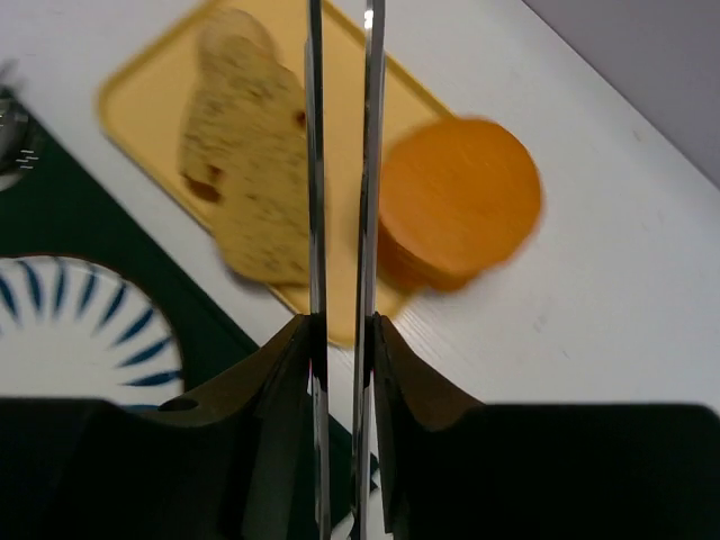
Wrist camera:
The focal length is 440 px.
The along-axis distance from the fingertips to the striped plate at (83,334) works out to 8.7 centimeters.
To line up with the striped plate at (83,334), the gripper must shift left.
